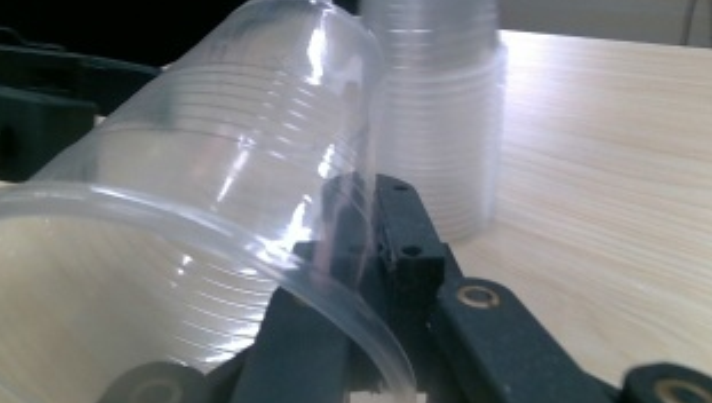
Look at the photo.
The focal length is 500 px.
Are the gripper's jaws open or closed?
Closed, or nearly so
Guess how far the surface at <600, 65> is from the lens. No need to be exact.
0.43 meters
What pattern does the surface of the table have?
Light wood grain
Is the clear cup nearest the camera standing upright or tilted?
It is tilted over, with its open rim facing towards the camera.
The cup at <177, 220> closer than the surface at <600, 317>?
Yes
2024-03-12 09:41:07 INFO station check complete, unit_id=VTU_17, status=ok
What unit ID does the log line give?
The unit ID in the log line is VTU_17.
